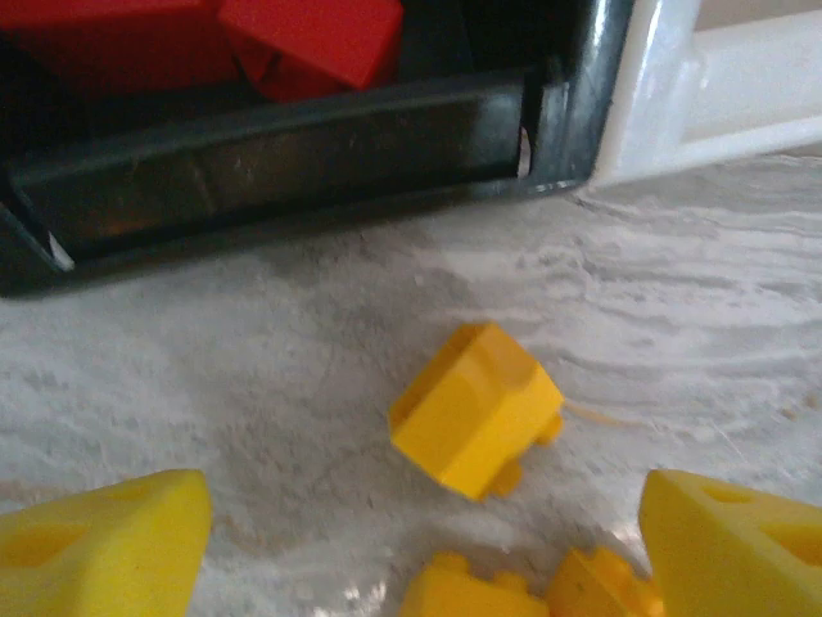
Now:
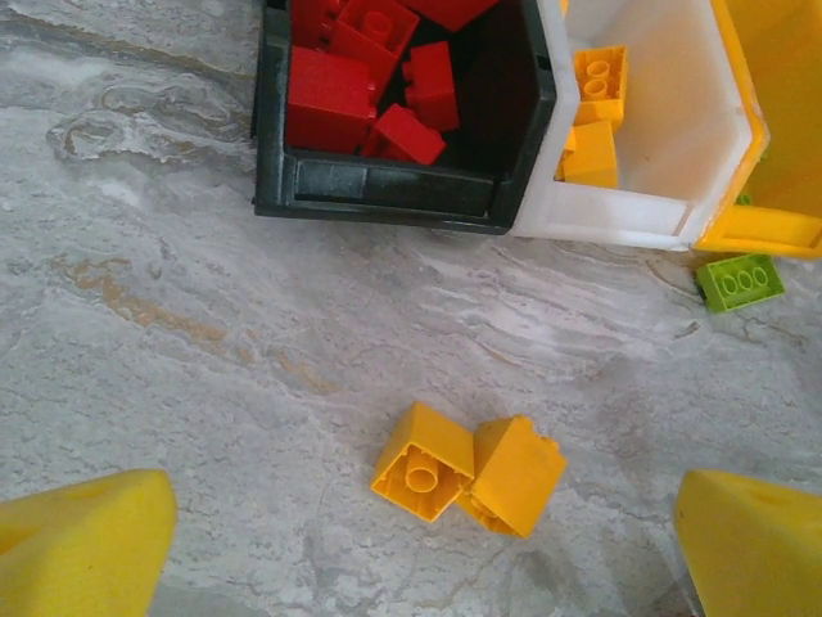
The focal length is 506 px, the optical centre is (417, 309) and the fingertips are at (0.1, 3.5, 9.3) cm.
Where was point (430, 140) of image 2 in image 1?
[365, 19]
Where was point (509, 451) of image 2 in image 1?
out of view
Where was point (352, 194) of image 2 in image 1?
[191, 213]
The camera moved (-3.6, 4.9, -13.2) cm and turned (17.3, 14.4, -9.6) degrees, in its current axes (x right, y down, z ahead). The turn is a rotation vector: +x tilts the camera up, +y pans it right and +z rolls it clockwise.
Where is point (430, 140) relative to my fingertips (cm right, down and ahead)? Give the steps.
In image 1: (365, 19)
Lens distortion: small
Corrected for the turn = (365, 19) rotated by (-17.3, -14.4, 9.6) degrees = (279, 174)
Disparity in x = 279 - 430 = -151 px
Pixels from centre = 279 - 417 = -138 px
Depth = (focal length × move right - pixels from centre × move ahead) / disparity = (506 × (-3.6) - (-138) × (-13.2)) / (-151) = (-1821.6 - 1821.6) / (-151) = -3643.2 / (-151) = 24.1 cm
Right of the camera = (x - centre x) × depth / focal length = (430 - 417) × 24.1 / 506 = 0.6 cm
Down from the camera = (y - centre y) × depth / focal length = (140 - 309) × 24.1 / 506 = -8.0 cm
From the fingertips = (right, down, depth) - fingertips = (0.6, -8.0, 24.1) - (0.1, 3.5, 9.3) = (0.5, -11.5, 14.8) cm
Between the fingers? no
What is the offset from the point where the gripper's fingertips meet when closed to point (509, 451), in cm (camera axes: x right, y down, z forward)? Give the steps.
In image 1: out of view, so can't triangulate
Depth ≈ 21.0 cm
Right of the camera = (x - centre x) × depth / focal length = (509 - 417) × 21.0 / 506 = 3.8 cm
Down from the camera = (y - centre y) × depth / focal length = (451 - 309) × 21.0 / 506 = 5.9 cm
From the fingertips = (right, down, depth) - fingertips = (3.8, 5.9, 21.0) - (0.1, 3.5, 9.3) = (3.7, 2.4, 11.7) cm
Between the fingers? no
